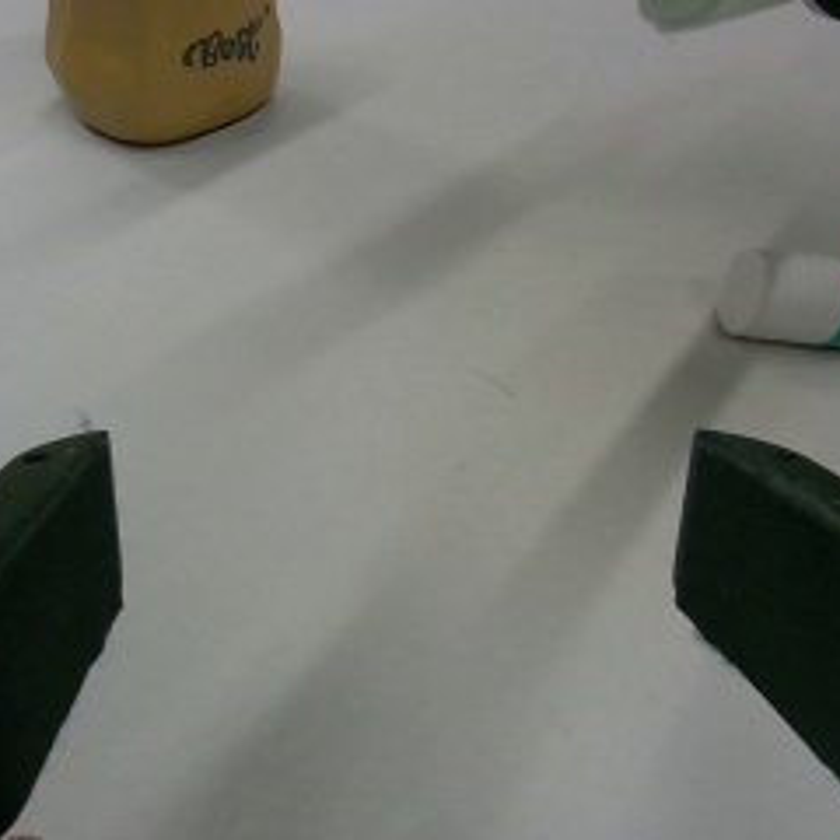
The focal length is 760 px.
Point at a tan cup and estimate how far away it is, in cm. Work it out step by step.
Location: (162, 61)
Edge pixels: (54, 71), (274, 71)
Size in the image = 274 - 54 = 220 px
Real size ≈ 7.6 cm
Depth = focal length · real size / size in the image = 760 · 7.6 / 220 = 26.3 cm
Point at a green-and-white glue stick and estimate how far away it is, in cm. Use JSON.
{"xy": [799, 299], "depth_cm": 20.9}
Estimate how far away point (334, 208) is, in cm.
25.5
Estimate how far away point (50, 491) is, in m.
0.08
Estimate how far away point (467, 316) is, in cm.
22.5
